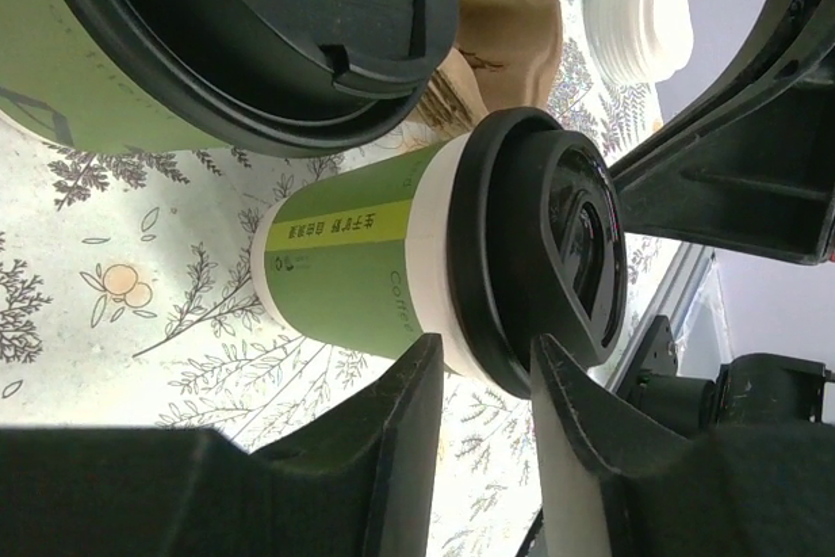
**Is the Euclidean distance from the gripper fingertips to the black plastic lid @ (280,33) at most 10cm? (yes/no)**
yes

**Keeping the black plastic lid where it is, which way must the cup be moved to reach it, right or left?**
left

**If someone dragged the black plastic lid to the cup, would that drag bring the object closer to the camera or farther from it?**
farther

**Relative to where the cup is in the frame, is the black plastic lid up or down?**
up

